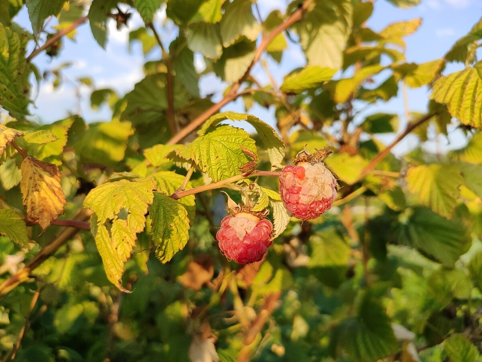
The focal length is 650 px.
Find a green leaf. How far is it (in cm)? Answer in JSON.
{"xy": [118, 221], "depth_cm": 22.2}
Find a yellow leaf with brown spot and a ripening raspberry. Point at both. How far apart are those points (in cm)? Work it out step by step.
Yellow leaf with brown spot: pixel (41, 190), depth ≈ 23.2 cm
Ripening raspberry: pixel (307, 186), depth ≈ 21.8 cm
Gap in the image plane ≈ 9.3 cm
Depth gap = 23.2 - 21.8 = 1.4 cm
Total distance = √(gap in the image plane² + depth gap²) = √(9.3² + 1.4²) = 9.4 cm
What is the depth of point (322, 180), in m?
0.222
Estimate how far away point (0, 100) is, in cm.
27.8
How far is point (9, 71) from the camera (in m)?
0.285
